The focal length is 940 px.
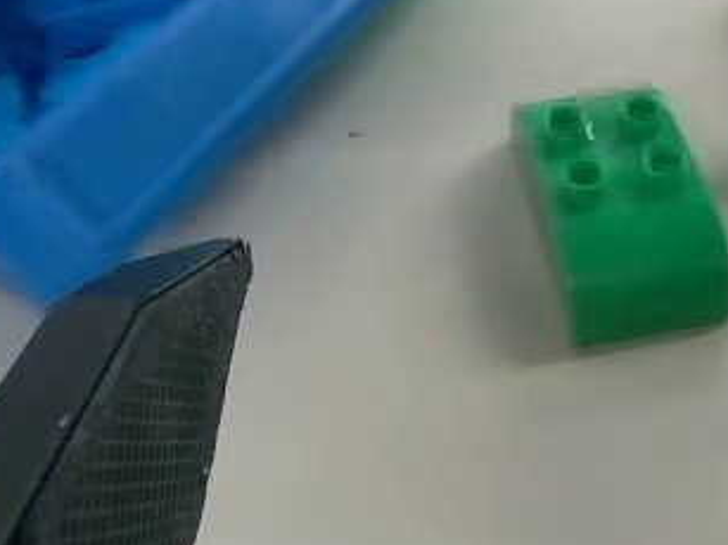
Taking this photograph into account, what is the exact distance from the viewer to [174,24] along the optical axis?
7.42 inches

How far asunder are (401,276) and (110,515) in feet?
0.429

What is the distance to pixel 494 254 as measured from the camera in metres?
0.197

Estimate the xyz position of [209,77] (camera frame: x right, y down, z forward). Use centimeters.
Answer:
(-3.0, -3.9, 19.1)

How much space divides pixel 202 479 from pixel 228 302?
0.019 m

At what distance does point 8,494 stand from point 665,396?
0.424 ft

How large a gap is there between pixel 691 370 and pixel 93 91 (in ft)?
0.399

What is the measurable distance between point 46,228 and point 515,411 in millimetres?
89

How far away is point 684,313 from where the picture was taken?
0.559 ft

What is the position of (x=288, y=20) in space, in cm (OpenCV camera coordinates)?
(-1.6, -5.4, 20.2)

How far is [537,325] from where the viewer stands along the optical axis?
0.600 feet

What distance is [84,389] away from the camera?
0.231 ft

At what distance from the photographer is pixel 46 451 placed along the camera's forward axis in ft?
0.216

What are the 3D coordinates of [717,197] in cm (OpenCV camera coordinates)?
(7.7, -1.6, 19.6)

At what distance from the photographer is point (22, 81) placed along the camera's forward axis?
0.235m

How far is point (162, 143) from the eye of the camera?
0.183 meters

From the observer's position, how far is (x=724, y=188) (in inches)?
7.77
